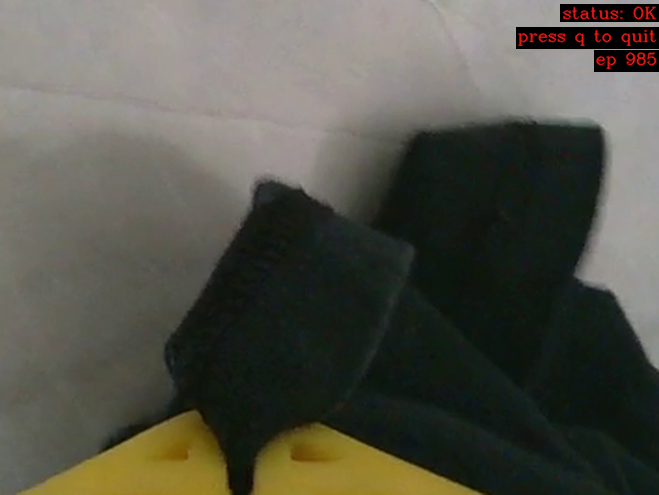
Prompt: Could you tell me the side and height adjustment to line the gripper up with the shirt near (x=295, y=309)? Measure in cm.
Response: right: 0.6; up: 2.0

